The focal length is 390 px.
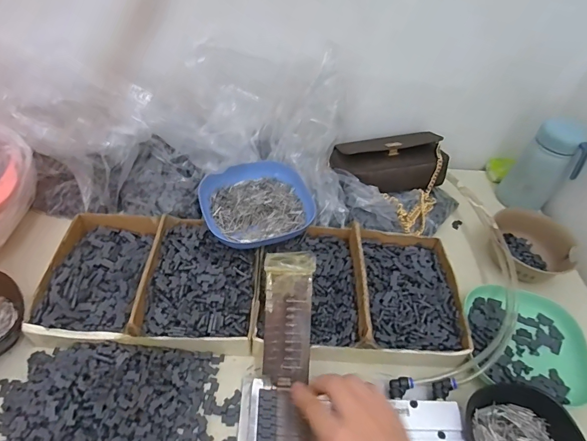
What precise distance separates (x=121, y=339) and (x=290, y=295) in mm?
181

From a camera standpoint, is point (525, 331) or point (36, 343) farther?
point (525, 331)

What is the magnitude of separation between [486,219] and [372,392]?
327 millimetres

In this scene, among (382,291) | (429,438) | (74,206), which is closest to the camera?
(429,438)

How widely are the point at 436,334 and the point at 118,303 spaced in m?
0.367

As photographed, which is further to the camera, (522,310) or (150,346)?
(522,310)

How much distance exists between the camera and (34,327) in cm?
40.2

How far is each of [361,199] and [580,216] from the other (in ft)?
1.150

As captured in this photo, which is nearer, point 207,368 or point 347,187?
point 207,368

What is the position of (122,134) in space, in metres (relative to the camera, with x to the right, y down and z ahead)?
(-0.209, -0.105, 0.474)

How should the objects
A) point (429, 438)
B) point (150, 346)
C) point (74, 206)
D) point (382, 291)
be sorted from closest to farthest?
point (429, 438) < point (150, 346) < point (382, 291) < point (74, 206)

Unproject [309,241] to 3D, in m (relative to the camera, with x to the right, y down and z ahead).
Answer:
(0.021, 0.028, 0.516)

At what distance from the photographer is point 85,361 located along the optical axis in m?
0.392

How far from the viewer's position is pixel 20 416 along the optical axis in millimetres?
364

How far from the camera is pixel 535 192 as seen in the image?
0.605 m

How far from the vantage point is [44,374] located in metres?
0.389

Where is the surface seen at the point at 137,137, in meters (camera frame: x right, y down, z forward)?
(-0.199, -0.106, 0.494)

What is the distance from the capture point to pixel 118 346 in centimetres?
40.5

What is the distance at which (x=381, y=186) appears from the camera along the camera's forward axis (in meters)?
0.590

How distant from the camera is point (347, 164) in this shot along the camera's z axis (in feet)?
1.932

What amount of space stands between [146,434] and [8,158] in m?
0.356

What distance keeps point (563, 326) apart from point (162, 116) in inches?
22.80

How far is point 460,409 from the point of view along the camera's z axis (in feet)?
1.256
